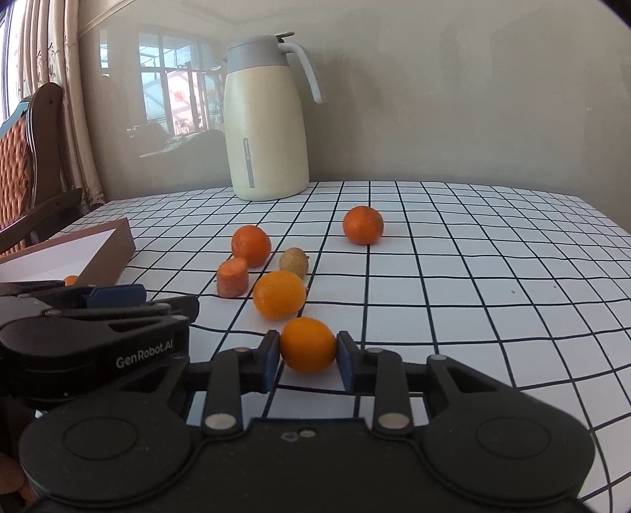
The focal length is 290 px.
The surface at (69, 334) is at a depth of 0.076m.
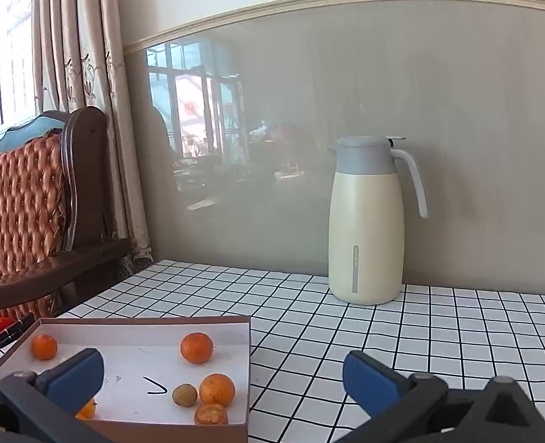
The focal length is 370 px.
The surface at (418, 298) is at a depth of 0.608m.
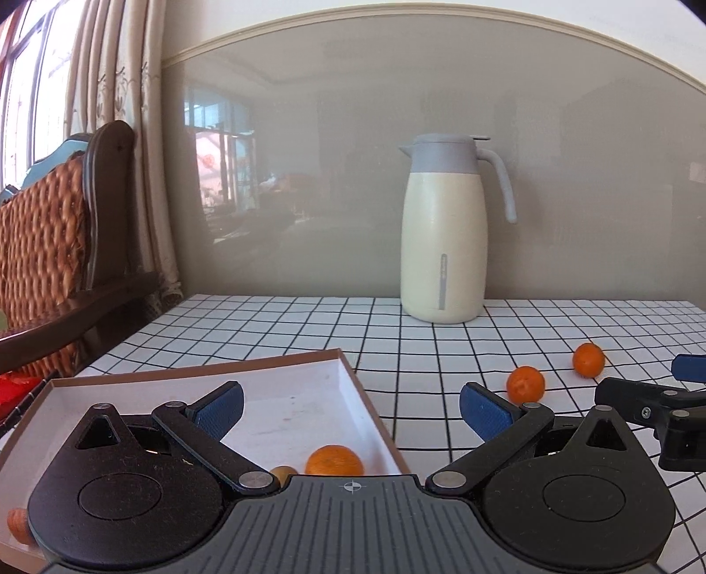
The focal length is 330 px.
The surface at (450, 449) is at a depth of 0.242m.
